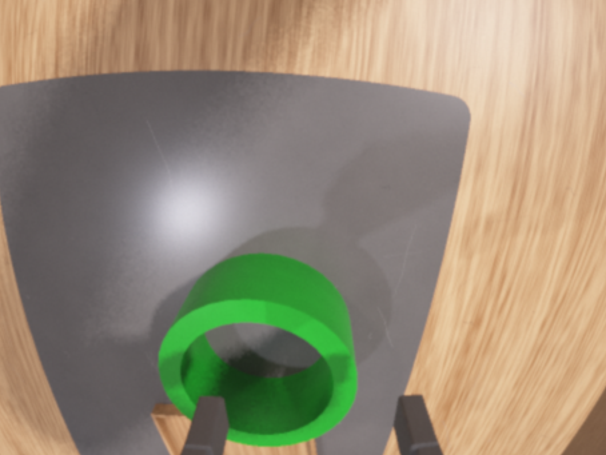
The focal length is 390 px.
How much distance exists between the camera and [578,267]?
202 millimetres

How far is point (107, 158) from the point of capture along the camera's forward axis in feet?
0.617

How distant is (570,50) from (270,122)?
0.542 ft

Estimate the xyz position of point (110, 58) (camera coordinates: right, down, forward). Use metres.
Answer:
(-0.098, -0.088, 0.170)

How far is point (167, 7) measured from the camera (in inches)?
6.36

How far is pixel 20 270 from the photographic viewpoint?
8.43 inches

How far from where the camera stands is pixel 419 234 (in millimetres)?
198

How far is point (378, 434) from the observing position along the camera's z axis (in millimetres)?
252

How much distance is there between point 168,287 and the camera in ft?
0.701

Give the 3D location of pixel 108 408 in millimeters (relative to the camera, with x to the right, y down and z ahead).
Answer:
(-153, 139, 255)

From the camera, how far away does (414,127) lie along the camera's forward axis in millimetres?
179

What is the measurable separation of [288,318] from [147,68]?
0.138 m

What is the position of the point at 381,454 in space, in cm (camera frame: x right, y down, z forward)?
(6.0, 17.5, 26.1)

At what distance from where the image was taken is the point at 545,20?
0.155 meters

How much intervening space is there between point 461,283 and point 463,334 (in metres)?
0.037
